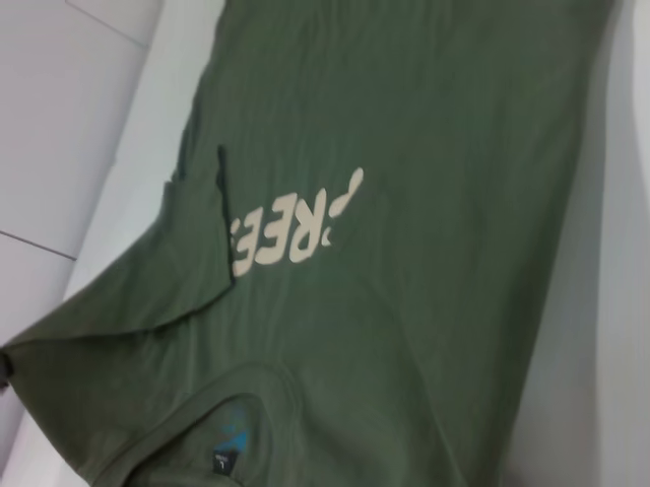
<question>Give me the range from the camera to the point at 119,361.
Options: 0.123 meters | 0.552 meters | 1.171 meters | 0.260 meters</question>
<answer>0.552 meters</answer>
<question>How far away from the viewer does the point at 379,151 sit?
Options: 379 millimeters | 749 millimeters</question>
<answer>379 millimeters</answer>
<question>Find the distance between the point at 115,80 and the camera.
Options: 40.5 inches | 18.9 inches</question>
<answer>40.5 inches</answer>
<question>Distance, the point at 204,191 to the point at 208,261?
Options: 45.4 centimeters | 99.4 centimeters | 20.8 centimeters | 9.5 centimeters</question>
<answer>9.5 centimeters</answer>
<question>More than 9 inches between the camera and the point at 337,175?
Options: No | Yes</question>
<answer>Yes</answer>
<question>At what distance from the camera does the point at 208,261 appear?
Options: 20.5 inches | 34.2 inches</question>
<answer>20.5 inches</answer>
